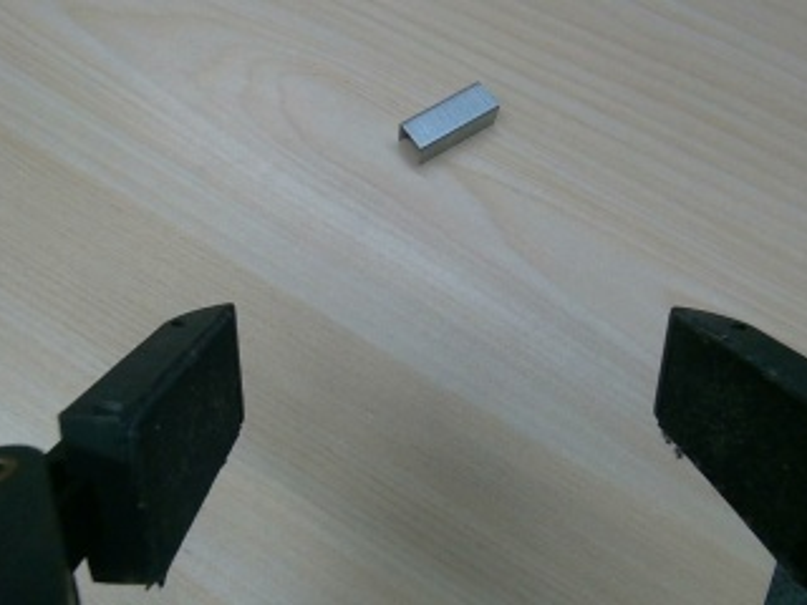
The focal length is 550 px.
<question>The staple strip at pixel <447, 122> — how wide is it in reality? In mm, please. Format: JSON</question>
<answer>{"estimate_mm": 14}</answer>
